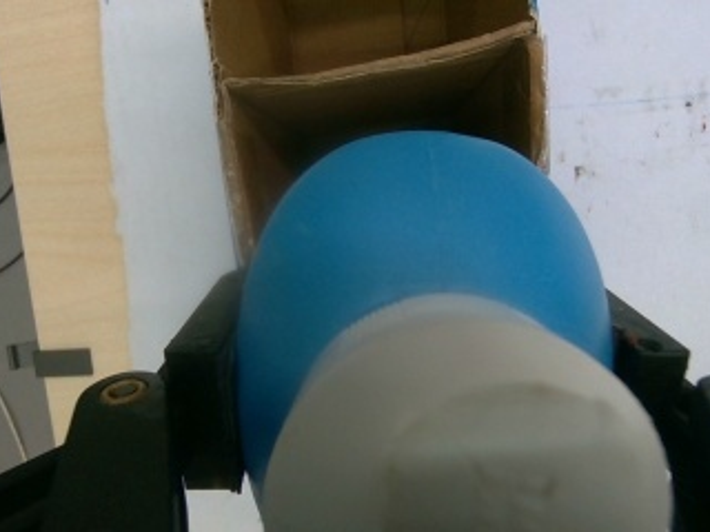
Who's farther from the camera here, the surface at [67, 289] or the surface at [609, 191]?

surface at [67, 289]

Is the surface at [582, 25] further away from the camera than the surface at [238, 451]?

Yes

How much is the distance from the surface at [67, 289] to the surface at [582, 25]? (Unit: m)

0.393

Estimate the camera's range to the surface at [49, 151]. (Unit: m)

0.341

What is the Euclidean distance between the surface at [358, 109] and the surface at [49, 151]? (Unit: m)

0.262

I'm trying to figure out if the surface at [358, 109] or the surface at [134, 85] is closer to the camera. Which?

surface at [358, 109]

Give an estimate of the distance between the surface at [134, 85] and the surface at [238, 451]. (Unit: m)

0.303

